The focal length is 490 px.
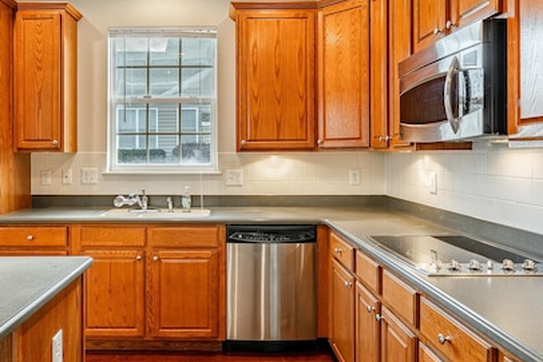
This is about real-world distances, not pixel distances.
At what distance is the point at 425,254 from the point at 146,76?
2591 millimetres

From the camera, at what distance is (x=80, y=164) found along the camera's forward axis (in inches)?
146

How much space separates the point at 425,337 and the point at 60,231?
2.40 meters

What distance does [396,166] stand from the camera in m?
3.61

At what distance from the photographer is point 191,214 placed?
3412 millimetres

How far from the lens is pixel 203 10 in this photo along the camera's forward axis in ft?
12.2

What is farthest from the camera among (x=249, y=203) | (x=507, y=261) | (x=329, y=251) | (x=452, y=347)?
(x=249, y=203)

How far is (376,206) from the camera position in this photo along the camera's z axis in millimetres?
3833

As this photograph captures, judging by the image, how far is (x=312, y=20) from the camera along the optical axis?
343cm

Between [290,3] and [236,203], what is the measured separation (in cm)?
153

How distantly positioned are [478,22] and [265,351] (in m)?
2.43

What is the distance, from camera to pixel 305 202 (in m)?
3.80

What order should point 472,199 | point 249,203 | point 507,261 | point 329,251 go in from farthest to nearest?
point 249,203, point 329,251, point 472,199, point 507,261

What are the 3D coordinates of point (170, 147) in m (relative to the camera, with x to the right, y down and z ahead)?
(-0.80, -0.26, 3.81)

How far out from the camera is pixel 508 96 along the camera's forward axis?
61.8 inches

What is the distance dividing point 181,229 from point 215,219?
9.4 inches

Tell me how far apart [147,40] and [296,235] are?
1926mm

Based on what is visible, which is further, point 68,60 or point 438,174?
point 68,60

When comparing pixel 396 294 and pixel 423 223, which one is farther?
pixel 423 223

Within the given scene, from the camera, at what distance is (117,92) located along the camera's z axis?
3751 millimetres

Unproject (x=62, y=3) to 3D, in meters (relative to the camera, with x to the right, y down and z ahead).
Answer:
(-1.49, -1.26, 3.35)

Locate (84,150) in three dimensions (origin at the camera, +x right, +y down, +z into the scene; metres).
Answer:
(-1.45, -0.24, 3.71)
